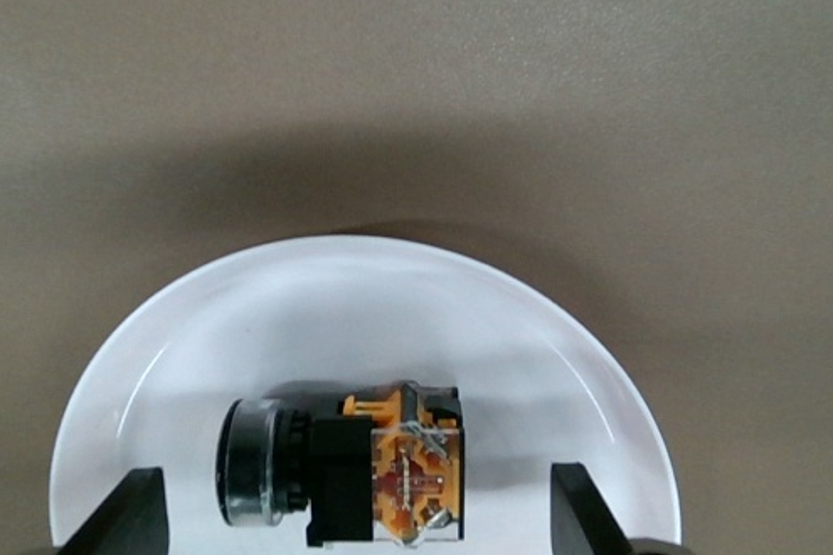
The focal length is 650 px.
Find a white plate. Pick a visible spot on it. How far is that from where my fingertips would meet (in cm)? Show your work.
Where the fingertips would meet: at (358, 476), depth ≈ 16.4 cm
White plate: at (357, 311), depth ≈ 18.9 cm
Forward = object depth − fingertip depth = 18.9 − 16.4 = 2.5 cm
Right of the fingertips ≈ -0.2 cm
Down from the fingertips ≈ -3.9 cm
Distance = √(forward² + right² + down²) = √(2.5² + (-0.2)² + (-3.9)²) = 4.6 cm
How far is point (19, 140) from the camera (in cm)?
19.2
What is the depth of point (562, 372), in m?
0.188
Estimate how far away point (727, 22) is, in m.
0.173
